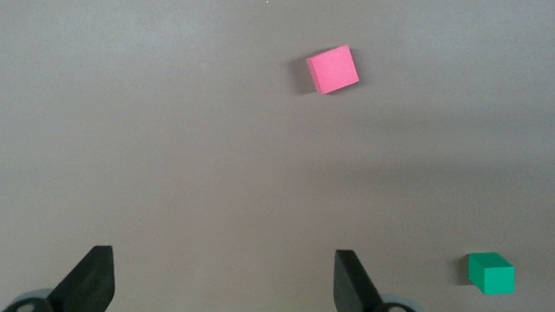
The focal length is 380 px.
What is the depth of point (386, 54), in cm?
62.4
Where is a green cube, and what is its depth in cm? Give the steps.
Position in the image: (491, 273)
Edge pixels: (492, 252), (492, 294)
Apparent span = 294 - 252 = 42 px
Physical span: about 7.1 cm
Depth = focal length * physical span / apparent span = 380 * 7.1 / 42 = 64.2 cm
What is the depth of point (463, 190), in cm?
65.8
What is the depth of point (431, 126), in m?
0.641
